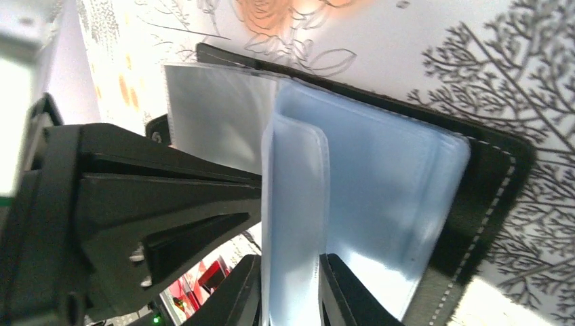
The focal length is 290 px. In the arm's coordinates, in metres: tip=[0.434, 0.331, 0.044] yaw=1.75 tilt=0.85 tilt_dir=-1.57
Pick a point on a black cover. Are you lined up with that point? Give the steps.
Black cover: pixel (502, 159)
Where the gripper would land if lowered vertically: (342, 242)
Offset right in the image ≈ 0.044 m
Offset up in the image ≈ 0.041 m
Image right, in the arm's axes = (cos(yaw), sin(yaw)) = (cos(1.75), sin(1.75)) = (-0.178, 0.984)
Image up, in the arm's axes = (-sin(yaw), cos(yaw)) = (-0.984, -0.178)
Move = offset right * image right + offset up * image up = 0.044 * (-0.178, 0.984) + 0.041 * (-0.984, -0.178) = (-0.048, 0.036) m
Goal = tip + move = (0.434, 0.331) + (-0.048, 0.036) = (0.386, 0.367) m
Distance to move = sqrt((-0.048)^2 + 0.036^2) = 0.060 m
Lined up (within 0.02 m)? 0.060 >= 0.02, so no
